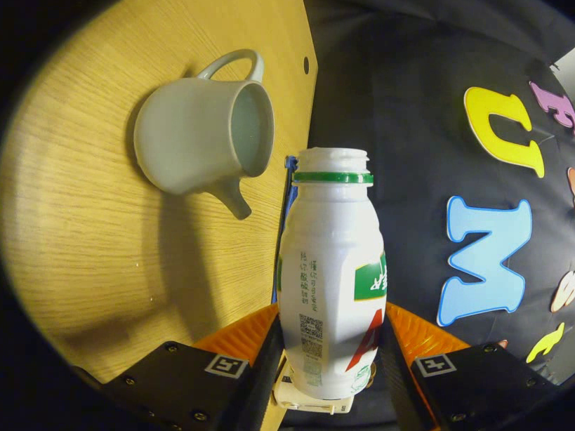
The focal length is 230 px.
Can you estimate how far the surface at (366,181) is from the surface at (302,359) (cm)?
11.3cm.
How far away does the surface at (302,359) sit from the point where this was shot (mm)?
101mm.
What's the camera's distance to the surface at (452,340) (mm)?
67mm.
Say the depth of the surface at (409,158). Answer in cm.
45.3cm.
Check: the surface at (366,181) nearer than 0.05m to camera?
No.
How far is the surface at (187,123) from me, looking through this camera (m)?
0.107m.
